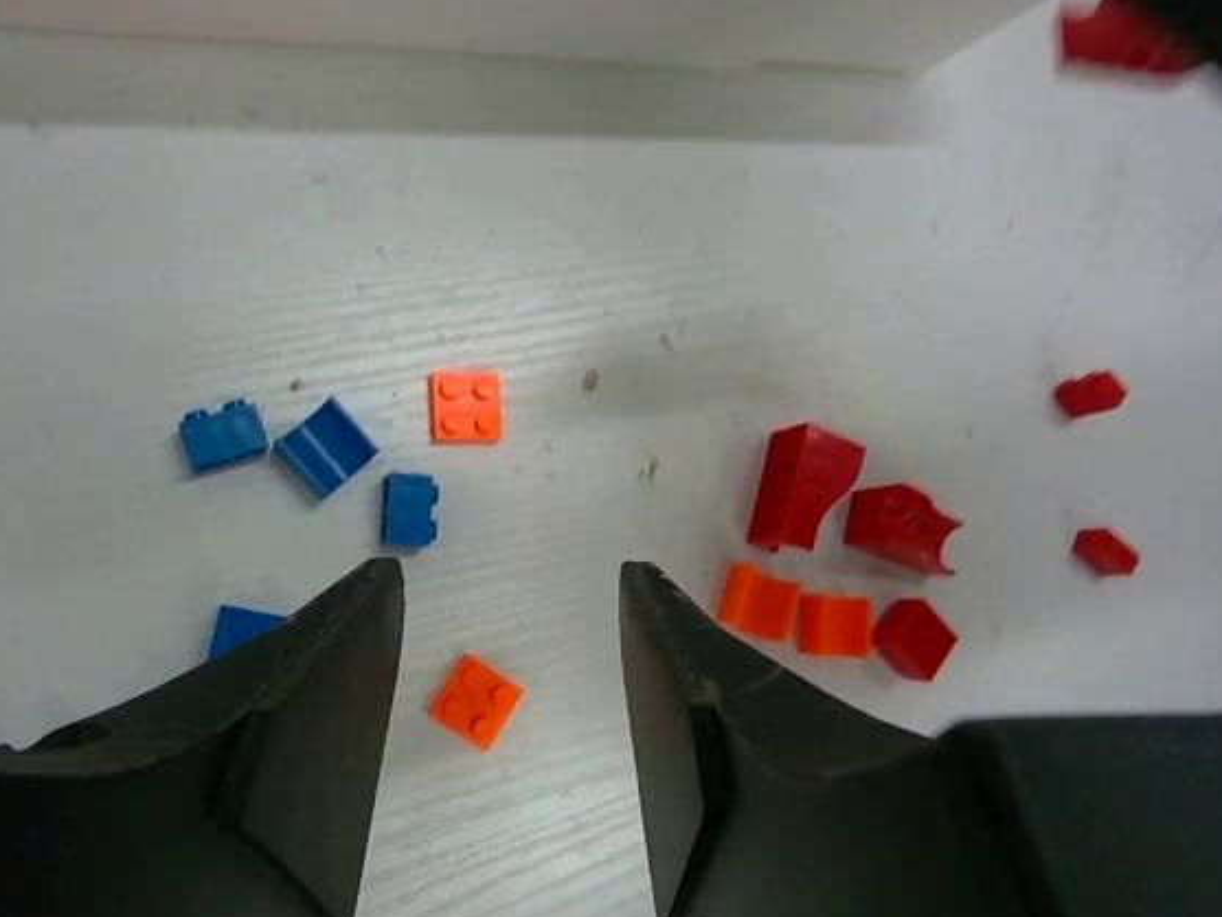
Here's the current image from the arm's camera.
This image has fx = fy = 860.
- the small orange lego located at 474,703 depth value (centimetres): 19.2
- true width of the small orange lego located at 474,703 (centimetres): 1.6
